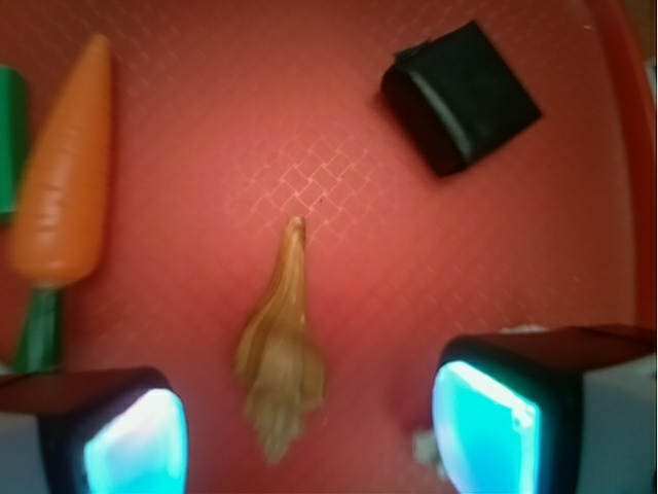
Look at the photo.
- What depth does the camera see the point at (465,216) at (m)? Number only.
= 0.142
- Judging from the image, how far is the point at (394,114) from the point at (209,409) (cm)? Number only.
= 14.1
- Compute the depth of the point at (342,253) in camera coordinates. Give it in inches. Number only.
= 5.4
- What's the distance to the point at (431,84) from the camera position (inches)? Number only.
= 4.6
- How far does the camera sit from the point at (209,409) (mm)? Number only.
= 132
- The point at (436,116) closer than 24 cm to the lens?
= yes
